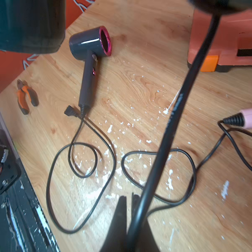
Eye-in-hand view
[request] Checking: how far is the grey dryer @ column 89, row 43 from my camera right now?
[reply] 16.0 inches
[request] How far from the camera would you say the point at column 64, row 62 is?
[reply] 20.3 inches
[request] Has the point at column 67, row 87 got more than 10 inches of space between it and the camera? (Y/N)
[reply] Y
[request] The point at column 104, row 159 is it farther from camera than the point at column 120, row 23? (Y/N)
[reply] N
